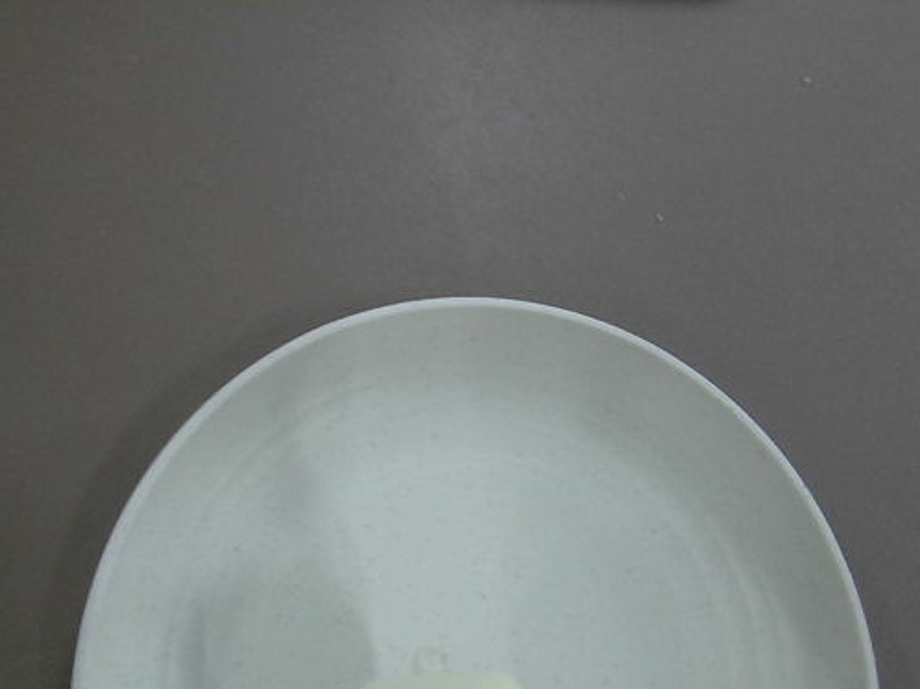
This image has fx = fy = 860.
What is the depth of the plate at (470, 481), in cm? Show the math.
True size ≈ 19.5 cm
Opposite edges: (96, 574), (848, 574)
Apparent size = 848 − 96 = 752 px
Depth = focal length × true size / apparent size = 860 × 19.5 / 752 = 22.3 cm
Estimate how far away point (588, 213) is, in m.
0.284
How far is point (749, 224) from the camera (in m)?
0.292
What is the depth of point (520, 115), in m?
0.291
